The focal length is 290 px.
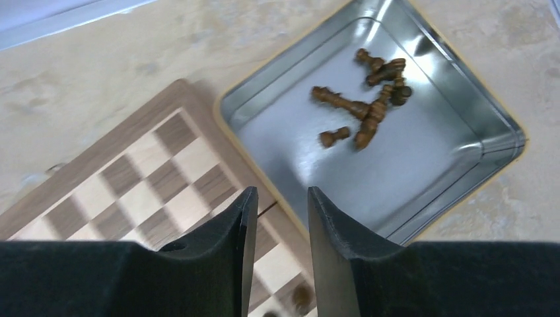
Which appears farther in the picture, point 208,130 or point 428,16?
point 428,16

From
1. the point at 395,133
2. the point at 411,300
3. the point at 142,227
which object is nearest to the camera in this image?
the point at 411,300

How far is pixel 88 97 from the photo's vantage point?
0.944 feet

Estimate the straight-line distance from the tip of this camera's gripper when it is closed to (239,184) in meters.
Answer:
0.11

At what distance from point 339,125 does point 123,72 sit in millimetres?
224

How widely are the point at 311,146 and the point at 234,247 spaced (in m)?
0.20

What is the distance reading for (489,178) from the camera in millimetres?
210

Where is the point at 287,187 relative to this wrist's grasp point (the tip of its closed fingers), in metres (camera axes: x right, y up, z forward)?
(0.004, -0.007, 0.121)

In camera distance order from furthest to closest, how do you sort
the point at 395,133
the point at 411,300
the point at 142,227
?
the point at 395,133
the point at 142,227
the point at 411,300

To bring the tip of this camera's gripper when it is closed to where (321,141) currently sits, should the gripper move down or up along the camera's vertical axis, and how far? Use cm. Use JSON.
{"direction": "up", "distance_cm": 3.6}

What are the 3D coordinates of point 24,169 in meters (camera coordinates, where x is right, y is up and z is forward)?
(-0.260, -0.006, 0.283)

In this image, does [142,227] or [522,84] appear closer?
[142,227]

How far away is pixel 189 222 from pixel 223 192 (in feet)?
0.13

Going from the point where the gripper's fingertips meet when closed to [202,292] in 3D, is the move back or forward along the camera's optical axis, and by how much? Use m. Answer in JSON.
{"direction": "back", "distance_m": 0.095}

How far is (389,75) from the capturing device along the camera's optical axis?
0.871 ft

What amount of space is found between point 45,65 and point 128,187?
169 mm

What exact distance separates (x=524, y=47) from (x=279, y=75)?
0.794ft

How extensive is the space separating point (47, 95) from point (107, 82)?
64 mm

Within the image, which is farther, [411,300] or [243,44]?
[243,44]

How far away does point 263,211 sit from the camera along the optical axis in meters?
0.25

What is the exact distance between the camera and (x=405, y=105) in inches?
10.76

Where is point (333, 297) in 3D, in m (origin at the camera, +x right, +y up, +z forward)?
(0.012, -0.033, 0.069)

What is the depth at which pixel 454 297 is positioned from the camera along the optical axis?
0.03 meters

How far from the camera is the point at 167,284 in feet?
0.14

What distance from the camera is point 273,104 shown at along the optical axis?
27.8 cm

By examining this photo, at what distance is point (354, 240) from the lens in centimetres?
7.9

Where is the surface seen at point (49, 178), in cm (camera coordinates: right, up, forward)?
(-21.3, -1.4, 25.6)
